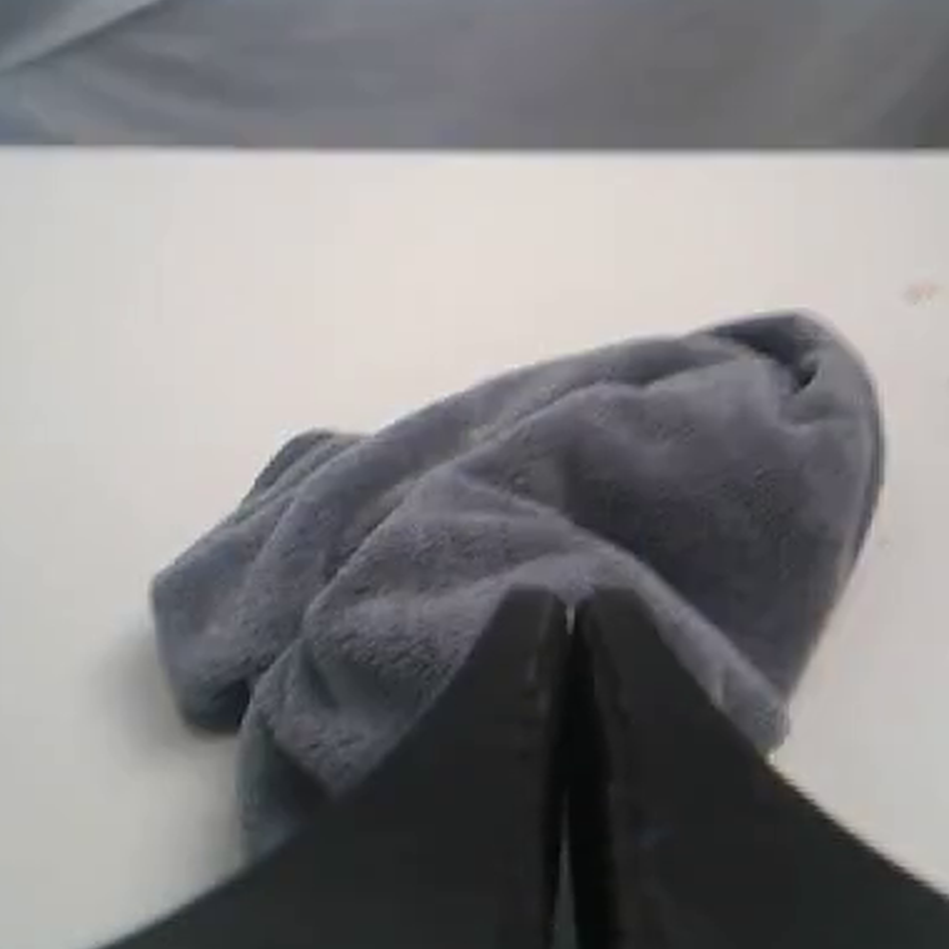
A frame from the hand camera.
**Report the distance the towel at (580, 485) lies ahead of the fingertips along the gripper's heading. Answer in a sentence.**
It's 0.291 m.

**can u tell if the towel is left or right of gripper
Answer in a sentence.**
Pretty sure it's right.

